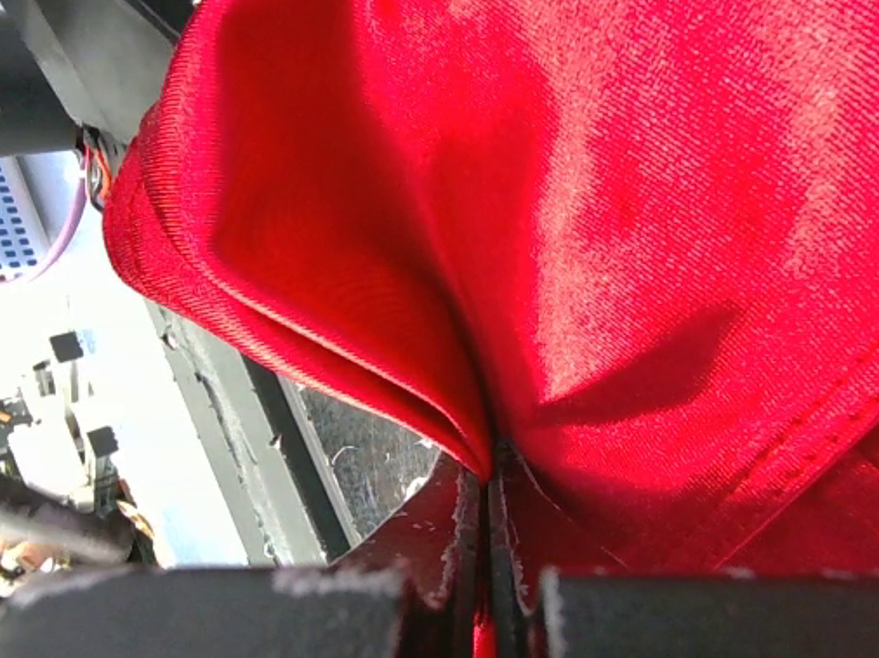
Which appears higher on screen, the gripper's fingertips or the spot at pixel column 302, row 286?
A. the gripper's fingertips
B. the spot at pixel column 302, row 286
B
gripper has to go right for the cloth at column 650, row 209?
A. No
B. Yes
B
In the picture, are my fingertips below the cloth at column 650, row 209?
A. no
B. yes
B
